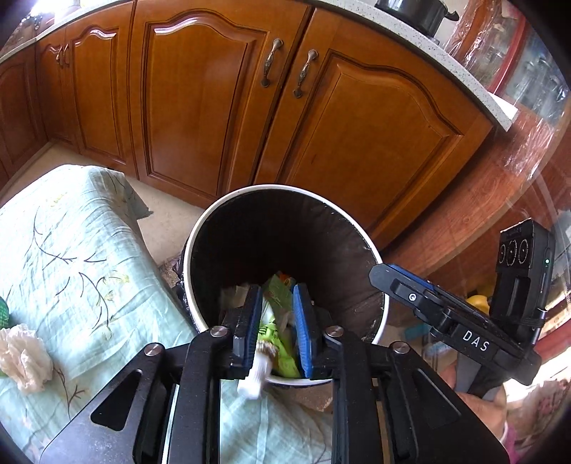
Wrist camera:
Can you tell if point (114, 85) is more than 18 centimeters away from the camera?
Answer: Yes.
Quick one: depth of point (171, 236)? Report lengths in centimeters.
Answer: Depth: 70.8 centimeters.
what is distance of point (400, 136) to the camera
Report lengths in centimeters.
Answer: The camera is 38.5 centimeters from point (400, 136).
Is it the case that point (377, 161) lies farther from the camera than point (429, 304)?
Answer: Yes.
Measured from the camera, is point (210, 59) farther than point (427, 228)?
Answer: No.
